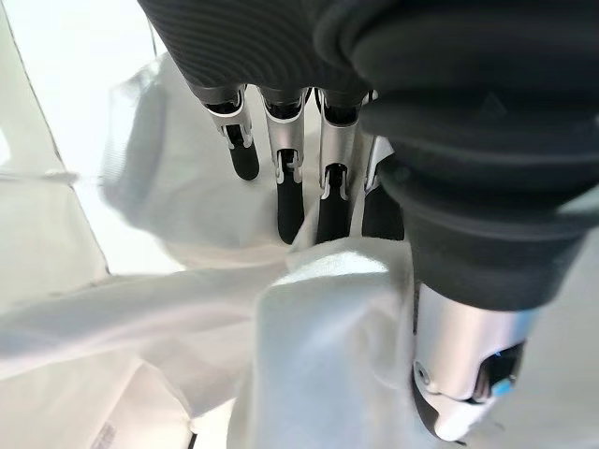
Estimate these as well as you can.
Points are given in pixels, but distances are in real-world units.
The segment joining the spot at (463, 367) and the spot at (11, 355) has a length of eighteen centimetres.
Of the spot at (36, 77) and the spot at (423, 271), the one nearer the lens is the spot at (423, 271).
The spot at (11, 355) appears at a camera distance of thirteen centimetres.
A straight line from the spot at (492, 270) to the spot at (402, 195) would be two centimetres long.
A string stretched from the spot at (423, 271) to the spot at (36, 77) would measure sixty-five centimetres.
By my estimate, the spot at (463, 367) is seven centimetres from the camera.
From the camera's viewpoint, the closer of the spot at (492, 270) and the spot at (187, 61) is the spot at (492, 270).
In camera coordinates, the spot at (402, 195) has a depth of six centimetres.
